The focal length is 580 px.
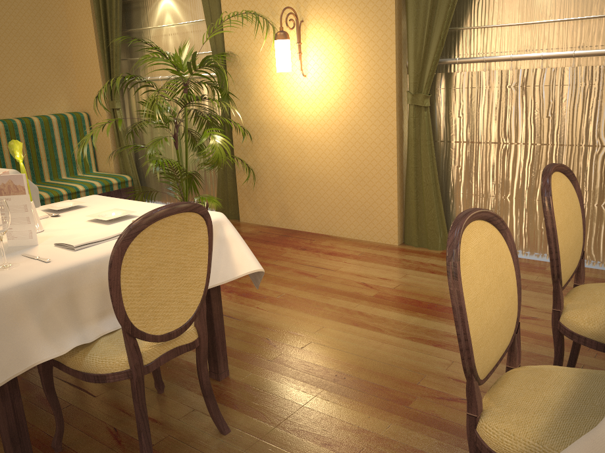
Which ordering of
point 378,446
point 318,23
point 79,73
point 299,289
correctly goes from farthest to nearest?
point 79,73
point 318,23
point 299,289
point 378,446

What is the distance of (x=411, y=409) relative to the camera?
2.34 meters

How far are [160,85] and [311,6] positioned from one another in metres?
2.21

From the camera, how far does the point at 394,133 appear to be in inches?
167

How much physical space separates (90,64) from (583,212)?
5.47 meters

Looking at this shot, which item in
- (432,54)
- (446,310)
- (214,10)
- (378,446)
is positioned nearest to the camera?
(378,446)

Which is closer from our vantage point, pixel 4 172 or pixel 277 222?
pixel 4 172

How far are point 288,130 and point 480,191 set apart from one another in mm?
1628

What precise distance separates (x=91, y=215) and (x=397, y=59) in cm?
252

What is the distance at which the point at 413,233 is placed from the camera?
438 centimetres

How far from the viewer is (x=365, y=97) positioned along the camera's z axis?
4.32m

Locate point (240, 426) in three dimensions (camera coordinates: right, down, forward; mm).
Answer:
(-243, 787, 2286)

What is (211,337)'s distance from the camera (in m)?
2.59

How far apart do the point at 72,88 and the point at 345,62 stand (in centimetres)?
358

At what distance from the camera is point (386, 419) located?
228 cm

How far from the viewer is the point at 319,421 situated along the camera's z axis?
2288mm

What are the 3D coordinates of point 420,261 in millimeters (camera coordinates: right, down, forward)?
(820, 243, 4071)

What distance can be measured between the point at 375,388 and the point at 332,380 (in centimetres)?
20

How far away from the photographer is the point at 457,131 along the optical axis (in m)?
4.14

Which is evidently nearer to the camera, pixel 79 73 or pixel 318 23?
pixel 318 23

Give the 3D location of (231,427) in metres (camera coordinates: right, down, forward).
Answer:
(-0.28, 0.79, 2.29)

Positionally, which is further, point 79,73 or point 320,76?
point 79,73

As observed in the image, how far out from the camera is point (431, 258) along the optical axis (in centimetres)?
413
